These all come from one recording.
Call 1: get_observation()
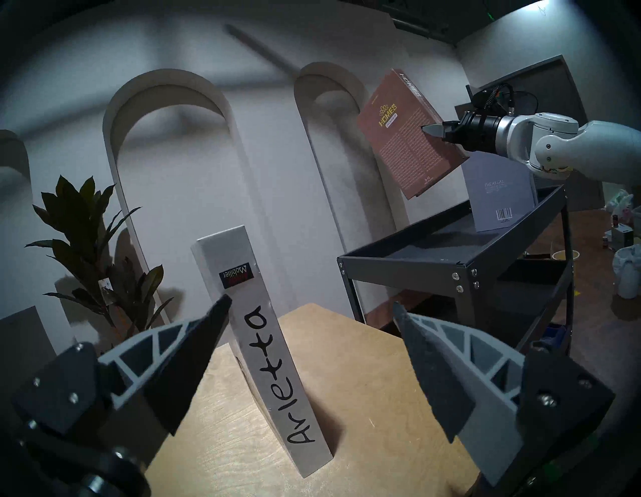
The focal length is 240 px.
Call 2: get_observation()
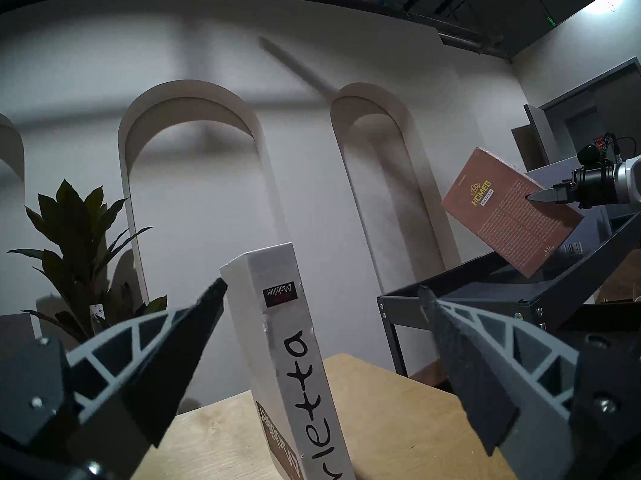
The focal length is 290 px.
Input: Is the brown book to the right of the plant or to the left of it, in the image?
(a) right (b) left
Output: (a) right
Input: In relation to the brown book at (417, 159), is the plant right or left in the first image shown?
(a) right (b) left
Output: (b) left
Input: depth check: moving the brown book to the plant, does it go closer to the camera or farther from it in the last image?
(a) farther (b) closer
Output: (a) farther
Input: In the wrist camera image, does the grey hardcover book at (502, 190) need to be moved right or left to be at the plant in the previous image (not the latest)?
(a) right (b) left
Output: (b) left
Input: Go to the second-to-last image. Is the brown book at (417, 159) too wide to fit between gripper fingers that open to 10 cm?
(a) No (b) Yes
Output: (b) Yes
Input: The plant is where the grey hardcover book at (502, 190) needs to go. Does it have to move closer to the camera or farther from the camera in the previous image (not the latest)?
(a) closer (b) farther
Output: (b) farther
